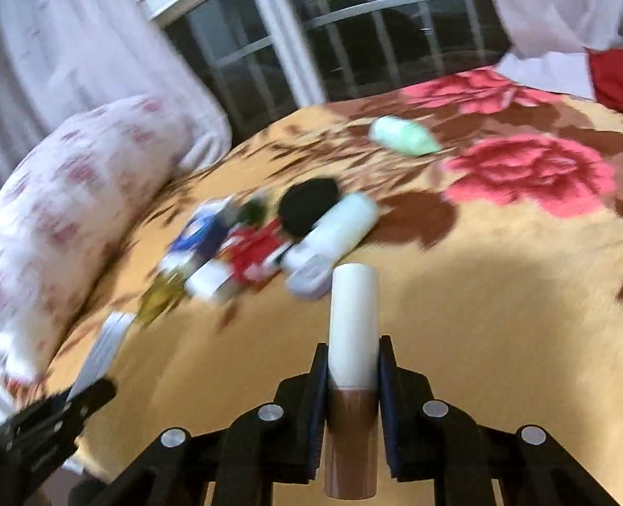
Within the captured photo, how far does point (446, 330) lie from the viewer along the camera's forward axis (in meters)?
0.173

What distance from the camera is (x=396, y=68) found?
65.8 cm

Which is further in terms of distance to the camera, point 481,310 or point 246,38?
point 246,38

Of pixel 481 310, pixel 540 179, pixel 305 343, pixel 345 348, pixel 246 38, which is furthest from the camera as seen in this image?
pixel 246 38

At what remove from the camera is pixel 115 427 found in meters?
0.209

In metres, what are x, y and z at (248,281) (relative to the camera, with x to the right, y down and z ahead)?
(-0.060, 0.027, 0.303)

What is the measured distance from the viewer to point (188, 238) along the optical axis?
370 millimetres

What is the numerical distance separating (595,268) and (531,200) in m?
0.115

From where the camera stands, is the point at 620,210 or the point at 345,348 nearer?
the point at 345,348

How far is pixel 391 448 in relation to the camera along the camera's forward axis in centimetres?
6.7

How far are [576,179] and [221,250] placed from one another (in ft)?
1.349

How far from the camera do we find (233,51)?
700 mm

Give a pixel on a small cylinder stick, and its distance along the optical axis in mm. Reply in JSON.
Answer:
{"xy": [352, 370], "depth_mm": 102}

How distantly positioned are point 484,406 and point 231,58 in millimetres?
887

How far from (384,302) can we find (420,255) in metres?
0.062

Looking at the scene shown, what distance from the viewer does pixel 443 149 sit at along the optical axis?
0.376 m

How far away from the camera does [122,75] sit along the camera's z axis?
61.1 cm

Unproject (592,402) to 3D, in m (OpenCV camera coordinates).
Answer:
(0.126, 0.068, 0.091)
